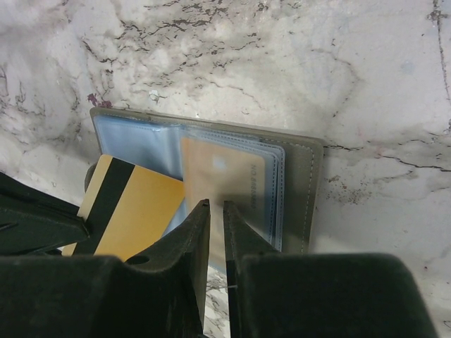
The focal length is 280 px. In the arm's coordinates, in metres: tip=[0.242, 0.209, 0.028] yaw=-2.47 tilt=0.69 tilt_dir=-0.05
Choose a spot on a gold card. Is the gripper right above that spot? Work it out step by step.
Gold card: pixel (220, 172)
Spot straight below the gripper: (224, 200)
Error right in the picture ≈ -0.003 m
Error up in the picture ≈ 0.016 m
Picture right, in the arm's axes = (cos(yaw), sin(yaw)) = (cos(-2.47), sin(-2.47)) = (-0.783, -0.622)
Picture up, in the arm's axes = (-sin(yaw), cos(yaw)) = (0.622, -0.783)
Move = error right × picture right + error up × picture up = -0.003 × (-0.783, -0.622) + 0.016 × (0.622, -0.783) = (0.012, -0.011) m
Target = tip + move = (0.242, 0.209) + (0.012, -0.011) = (0.254, 0.198) m
Length of the move = √(0.012² + (-0.011)²) = 0.016 m
Lined up (within 0.02 m)? 0.016 < 0.02, so yes
